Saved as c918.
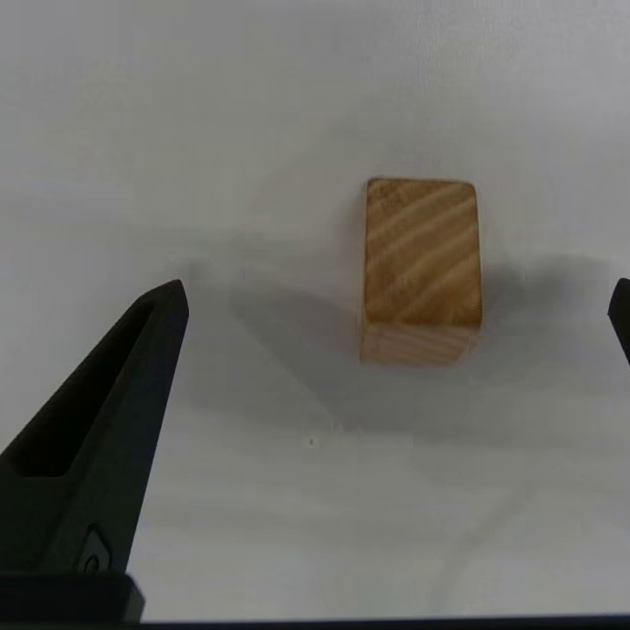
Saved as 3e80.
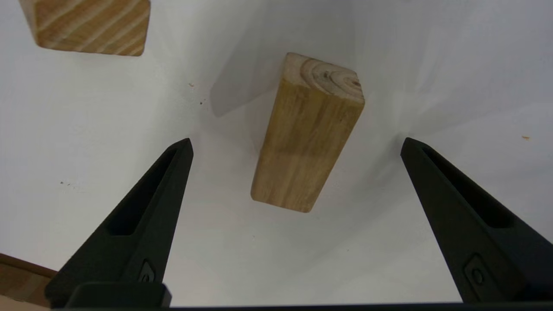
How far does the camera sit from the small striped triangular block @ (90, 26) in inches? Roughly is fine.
4 inches

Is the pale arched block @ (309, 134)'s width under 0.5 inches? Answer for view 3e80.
No

